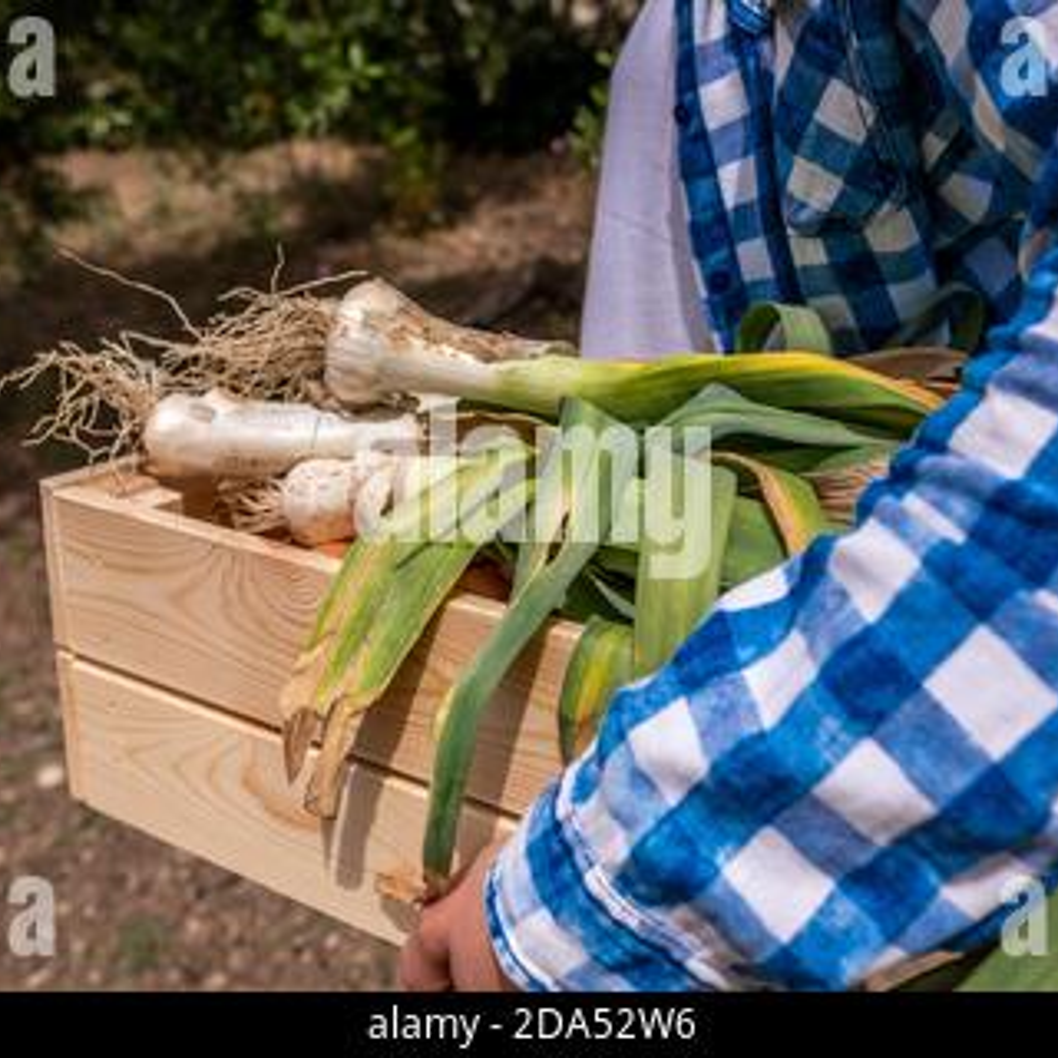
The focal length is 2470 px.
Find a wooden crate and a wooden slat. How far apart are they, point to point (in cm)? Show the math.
Wooden crate: pixel (216, 699), depth ~ 129.3 cm
Wooden slat: pixel (262, 626), depth ~ 125.6 cm
Gap in the image plane ~ 4.9 cm
Depth gap = 129.3 - 125.6 = 3.7 cm
Straight-line distance = sqrt(gap in the image plane**2 + depth gap**2) = sqrt(4.9**2 + 3.7**2) = 6.1 cm
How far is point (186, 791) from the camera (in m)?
1.341
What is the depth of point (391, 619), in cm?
118.2
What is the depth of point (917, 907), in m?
0.993
